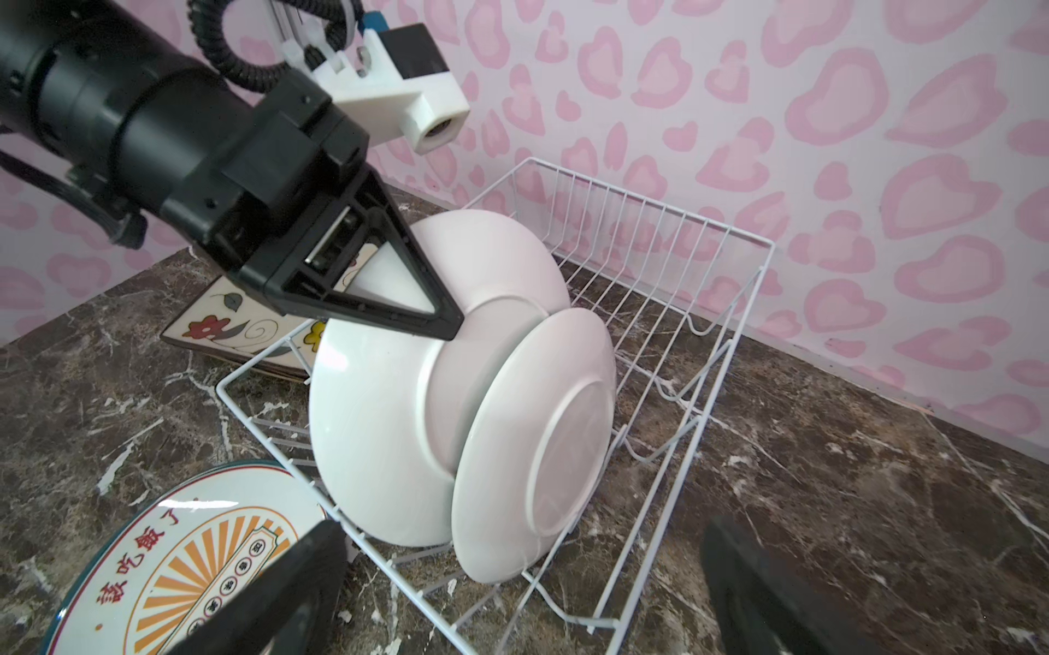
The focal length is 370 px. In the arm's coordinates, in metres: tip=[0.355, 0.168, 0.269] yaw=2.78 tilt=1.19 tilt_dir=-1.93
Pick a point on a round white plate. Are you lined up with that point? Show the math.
Round white plate: at (541, 433)
Where the gripper would land if it went straight down: (523, 634)
Offset right in the picture ≈ 0.010 m
Offset up in the picture ≈ 0.076 m
Picture right, in the arm's axes = (cos(yaw), sin(yaw)) = (cos(2.78), sin(2.78)) = (-0.935, 0.354)
Picture up, in the arm's axes = (-sin(yaw), cos(yaw)) = (-0.354, -0.935)
Move = offset right * picture right + offset up * picture up = 0.010 * (-0.935, 0.354) + 0.076 * (-0.354, -0.935) = (-0.036, -0.068) m
Target = tip + move = (0.355, 0.168) + (-0.036, -0.068) = (0.319, 0.100) m
Length of the move = sqrt((-0.036)^2 + (-0.068)^2) = 0.077 m
Lined up (within 0.02 m)? 0.077 >= 0.02, so no
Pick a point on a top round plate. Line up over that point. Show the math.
Top round plate: at (198, 544)
Where the gripper would land if it went straight down: (523, 634)
Offset right in the picture ≈ -0.281 m
Offset up in the picture ≈ 0.055 m
Picture right, in the arm's axes = (cos(yaw), sin(yaw)) = (cos(2.78), sin(2.78)) = (-0.935, 0.354)
Picture up, in the arm's axes = (-sin(yaw), cos(yaw)) = (-0.354, -0.935)
Move = offset right * picture right + offset up * picture up = -0.281 * (-0.935, 0.354) + 0.055 * (-0.354, -0.935) = (0.243, -0.151) m
Target = tip + move = (0.355, 0.168) + (0.243, -0.151) = (0.598, 0.017) m
Length of the move = sqrt(0.243^2 + (-0.151)^2) = 0.286 m
Lined up already (within 0.02 m)? 0.286 >= 0.02, so no
